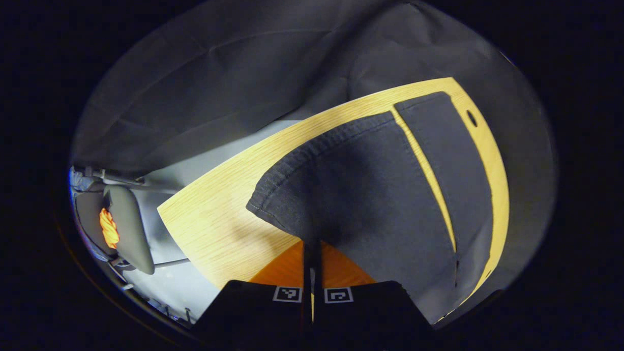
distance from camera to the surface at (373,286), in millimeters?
64 mm, roughly.
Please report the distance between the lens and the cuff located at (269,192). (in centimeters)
It's roughly 15.3 cm from the lens.
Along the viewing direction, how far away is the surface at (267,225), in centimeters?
About 15.9 cm.
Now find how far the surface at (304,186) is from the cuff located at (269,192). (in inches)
About 1.4 in apart.
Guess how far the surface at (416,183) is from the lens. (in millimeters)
About 186 mm.
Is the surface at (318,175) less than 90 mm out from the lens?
Nope
